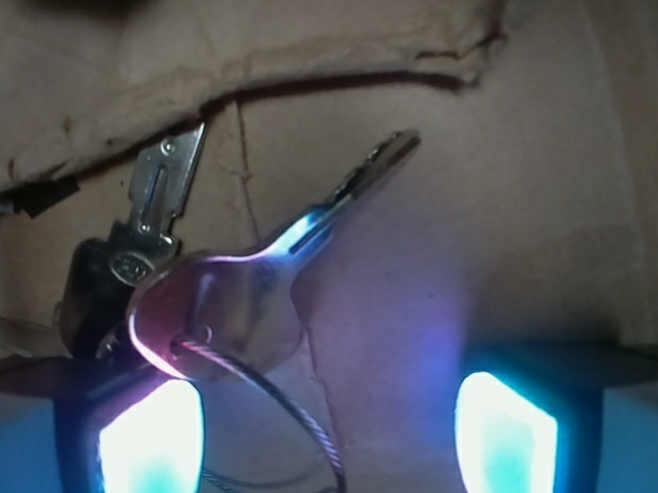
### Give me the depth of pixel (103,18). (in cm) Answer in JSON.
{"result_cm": 5.3}

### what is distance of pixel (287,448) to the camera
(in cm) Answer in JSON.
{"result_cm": 6.8}

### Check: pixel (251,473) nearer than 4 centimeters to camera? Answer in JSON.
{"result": false}

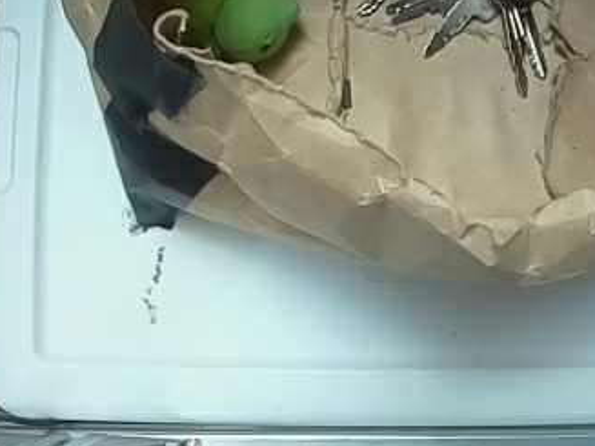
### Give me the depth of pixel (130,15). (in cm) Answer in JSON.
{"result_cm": 16.4}

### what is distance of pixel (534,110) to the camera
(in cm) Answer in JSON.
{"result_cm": 28.5}

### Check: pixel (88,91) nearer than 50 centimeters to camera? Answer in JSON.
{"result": true}

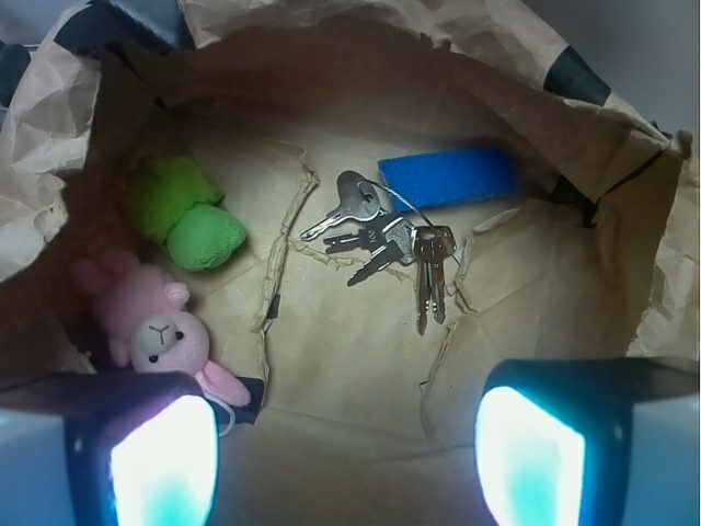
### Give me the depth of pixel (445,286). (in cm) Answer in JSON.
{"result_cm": 20.8}

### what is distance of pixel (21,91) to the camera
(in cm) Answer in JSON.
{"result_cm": 9.7}

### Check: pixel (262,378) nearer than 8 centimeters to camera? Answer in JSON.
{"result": false}

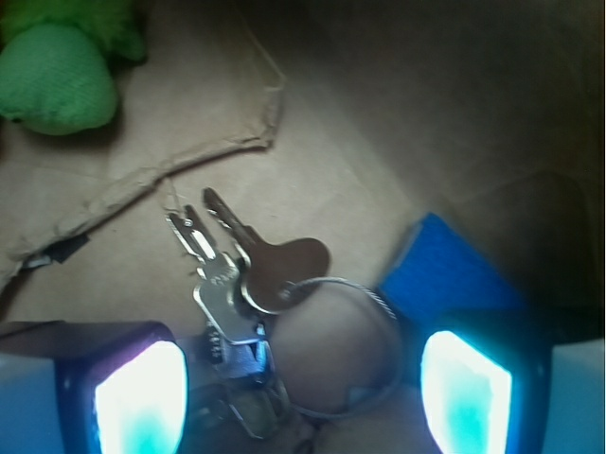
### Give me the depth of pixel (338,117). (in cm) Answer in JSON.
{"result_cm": 11.1}

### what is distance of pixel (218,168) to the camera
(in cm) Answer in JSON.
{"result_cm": 10.8}

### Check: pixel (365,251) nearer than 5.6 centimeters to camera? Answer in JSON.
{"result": false}

